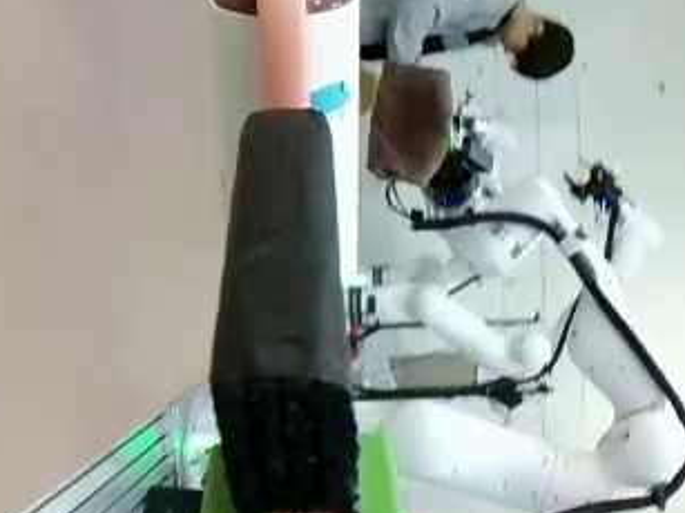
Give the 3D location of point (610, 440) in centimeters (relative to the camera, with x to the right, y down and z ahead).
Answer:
(39.3, 26.6, 111.1)

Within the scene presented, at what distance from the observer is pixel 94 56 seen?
55.2 cm

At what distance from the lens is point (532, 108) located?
4111mm

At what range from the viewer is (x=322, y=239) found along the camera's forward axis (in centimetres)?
12.9

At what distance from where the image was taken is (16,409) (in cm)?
43.5

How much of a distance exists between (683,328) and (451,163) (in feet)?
10.843

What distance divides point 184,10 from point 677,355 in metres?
3.789

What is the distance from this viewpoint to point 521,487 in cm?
110.1

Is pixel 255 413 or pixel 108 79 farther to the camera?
pixel 108 79

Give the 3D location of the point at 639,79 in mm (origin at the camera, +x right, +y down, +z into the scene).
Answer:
(1563, -935, 3978)

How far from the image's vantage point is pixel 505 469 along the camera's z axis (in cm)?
109.8

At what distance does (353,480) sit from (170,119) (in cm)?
64.9

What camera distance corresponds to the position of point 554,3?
405.0 centimetres

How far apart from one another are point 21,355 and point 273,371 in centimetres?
38.4

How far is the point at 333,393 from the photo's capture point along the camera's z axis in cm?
10.8

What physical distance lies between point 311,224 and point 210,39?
0.766 m

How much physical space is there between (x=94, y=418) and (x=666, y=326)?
3.899m

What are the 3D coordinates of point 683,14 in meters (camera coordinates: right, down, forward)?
(1.811, -1.284, 3.882)

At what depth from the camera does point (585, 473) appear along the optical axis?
3.619 ft
